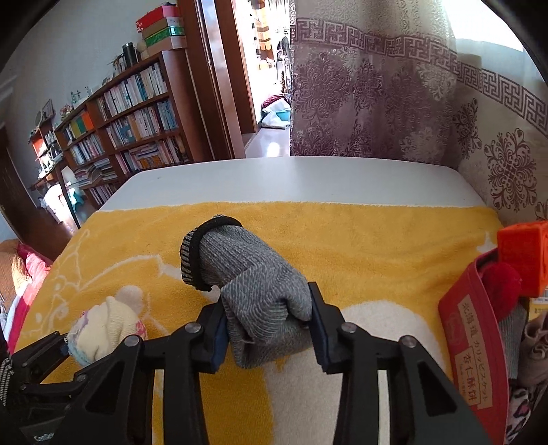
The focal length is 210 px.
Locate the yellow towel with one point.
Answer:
(360, 246)

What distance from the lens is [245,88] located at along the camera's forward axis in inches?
73.50

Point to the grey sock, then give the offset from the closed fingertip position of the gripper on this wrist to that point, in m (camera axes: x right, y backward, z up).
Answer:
[253,291], offset (-0.008, 0.043, 0.012)

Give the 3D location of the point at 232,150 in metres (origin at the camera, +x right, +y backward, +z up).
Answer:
(-0.258, -1.372, 0.576)

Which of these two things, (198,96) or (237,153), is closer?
(198,96)

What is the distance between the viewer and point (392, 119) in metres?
0.326

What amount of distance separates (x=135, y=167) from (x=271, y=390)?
1737 millimetres

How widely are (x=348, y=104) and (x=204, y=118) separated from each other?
3.678 ft

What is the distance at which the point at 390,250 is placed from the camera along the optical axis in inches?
7.47

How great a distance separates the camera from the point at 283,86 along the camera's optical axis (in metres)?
2.921

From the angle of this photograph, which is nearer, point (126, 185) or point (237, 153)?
point (126, 185)

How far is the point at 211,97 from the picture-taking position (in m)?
1.063

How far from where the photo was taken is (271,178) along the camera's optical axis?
1.059 feet

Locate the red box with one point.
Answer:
[476, 346]

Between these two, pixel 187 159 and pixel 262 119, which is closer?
pixel 187 159

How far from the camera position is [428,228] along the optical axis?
0.200m

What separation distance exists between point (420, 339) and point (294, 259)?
0.139 m

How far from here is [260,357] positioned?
0.093 m

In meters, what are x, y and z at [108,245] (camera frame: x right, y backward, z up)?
(-0.248, -0.255, -0.018)

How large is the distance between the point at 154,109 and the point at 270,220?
1286mm
